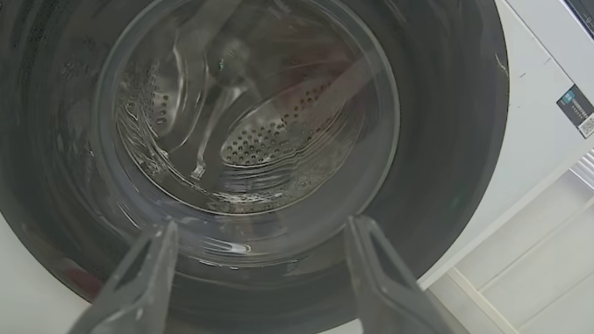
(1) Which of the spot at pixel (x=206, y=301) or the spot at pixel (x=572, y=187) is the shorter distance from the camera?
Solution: spot at pixel (x=206, y=301)
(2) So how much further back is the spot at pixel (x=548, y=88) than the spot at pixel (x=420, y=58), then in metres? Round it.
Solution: 0.07
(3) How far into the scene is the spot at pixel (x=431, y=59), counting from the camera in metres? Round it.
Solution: 0.41
